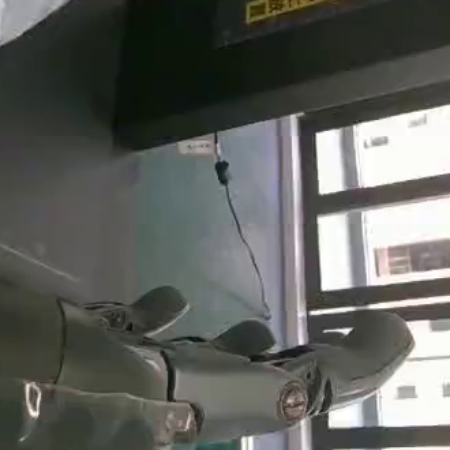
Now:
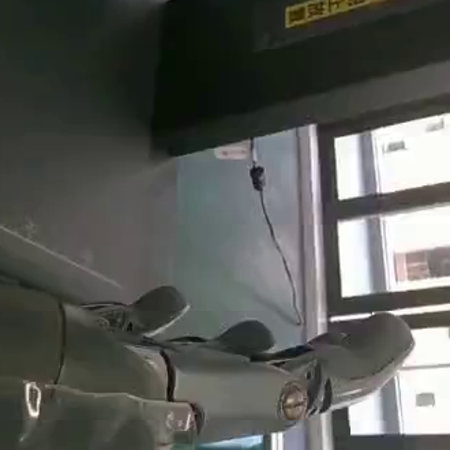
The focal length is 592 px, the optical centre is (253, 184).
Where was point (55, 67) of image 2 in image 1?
[9, 61]
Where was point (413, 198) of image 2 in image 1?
[394, 193]
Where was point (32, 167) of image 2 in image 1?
out of view
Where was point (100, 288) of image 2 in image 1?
[55, 282]
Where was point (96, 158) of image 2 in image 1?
[52, 154]
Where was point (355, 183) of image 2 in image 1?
[336, 178]
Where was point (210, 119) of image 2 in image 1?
[171, 114]
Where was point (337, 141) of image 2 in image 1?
[318, 136]
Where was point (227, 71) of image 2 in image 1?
[188, 66]
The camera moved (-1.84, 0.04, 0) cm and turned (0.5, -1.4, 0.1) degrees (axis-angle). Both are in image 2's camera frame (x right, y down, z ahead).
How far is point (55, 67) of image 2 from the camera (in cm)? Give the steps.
Match in image 1: (9, 61)
Lens distortion: small
Without the rotation = (9, 61) rotated by (-0.5, 1.4, -0.1) degrees = (26, 68)
Shift in x = 26 - 55 = -29 px
Pixels from centre = 26 - 253 = -227 px
Depth = (focal length × move right - pixels from centre × move ahead) / shift = (592 × (-1.84) - (-227) × 0) / (-29) = (-1089.28 - 0) / (-29) = -1089.28 / (-29) = 37.6 cm
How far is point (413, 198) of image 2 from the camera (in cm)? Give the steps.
Match in image 1: (394, 193)
Lens distortion: small
Without the rotation = (394, 193) rotated by (-0.5, 1.4, -0.1) degrees = (409, 198)
Shift in x = 409 - 413 = -4 px, too small to triangulate
Depth ≈ 335.4 cm
